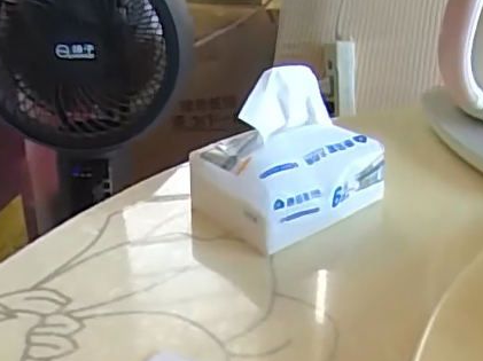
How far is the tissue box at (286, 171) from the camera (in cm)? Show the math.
Edges: (191, 204), (319, 85)
True span: about 13.7 cm
Apparent span = sqrt((319 - 191)^2 + (204 - 85)^2) = 175 px
Focal length: about 640 px
Distance from the camera = focal length * true span / apparent span = 640 * 13.7 / 175 = 50.1 cm
